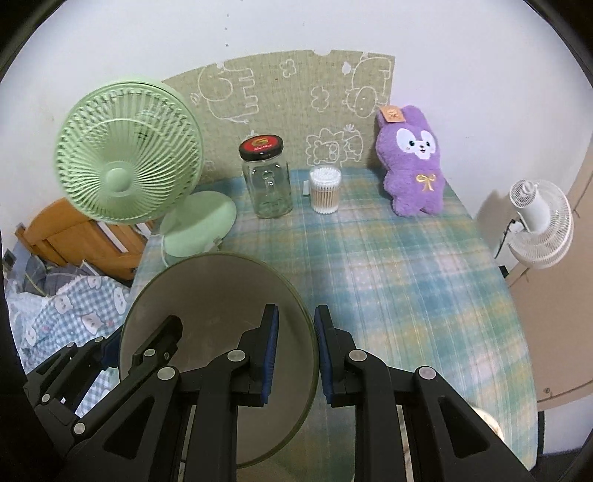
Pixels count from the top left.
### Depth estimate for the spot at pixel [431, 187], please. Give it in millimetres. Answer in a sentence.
The picture puts the spot at pixel [431, 187] at a depth of 352 mm.

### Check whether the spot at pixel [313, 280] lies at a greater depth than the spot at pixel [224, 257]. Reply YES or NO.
YES.

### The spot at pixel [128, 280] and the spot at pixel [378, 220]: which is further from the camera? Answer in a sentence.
Of the spot at pixel [128, 280] and the spot at pixel [378, 220], the more remote from the camera is the spot at pixel [128, 280].

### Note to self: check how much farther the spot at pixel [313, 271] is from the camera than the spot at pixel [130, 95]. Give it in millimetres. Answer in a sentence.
The additional distance from the camera to the spot at pixel [313, 271], beyond the spot at pixel [130, 95], is 202 mm.

